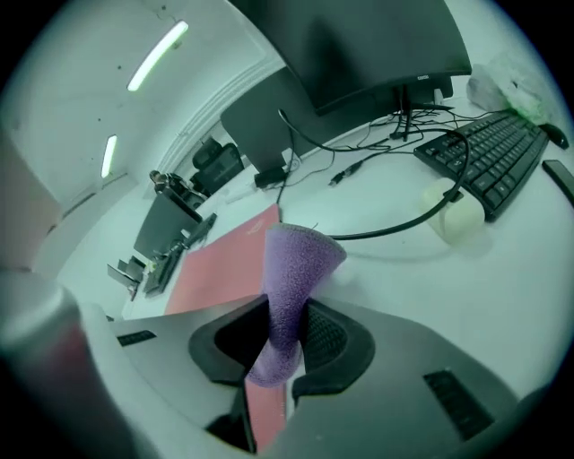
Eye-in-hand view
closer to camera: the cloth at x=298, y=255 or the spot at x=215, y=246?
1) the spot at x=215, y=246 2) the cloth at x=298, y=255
2) the cloth at x=298, y=255
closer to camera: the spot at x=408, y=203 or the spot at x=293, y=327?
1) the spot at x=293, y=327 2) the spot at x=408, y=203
1) the spot at x=293, y=327
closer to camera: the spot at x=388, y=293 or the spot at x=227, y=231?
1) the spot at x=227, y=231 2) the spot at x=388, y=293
2) the spot at x=388, y=293
